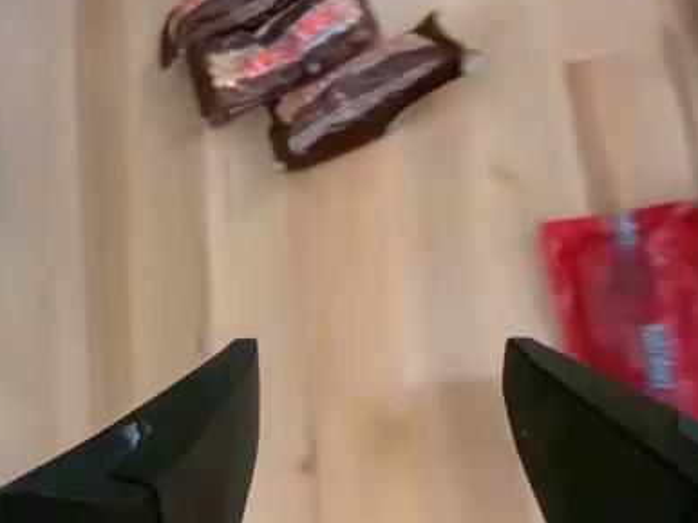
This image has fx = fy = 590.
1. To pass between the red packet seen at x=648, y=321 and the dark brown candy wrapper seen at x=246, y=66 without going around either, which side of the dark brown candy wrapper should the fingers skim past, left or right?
right
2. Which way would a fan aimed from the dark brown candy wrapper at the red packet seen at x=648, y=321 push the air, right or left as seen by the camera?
right
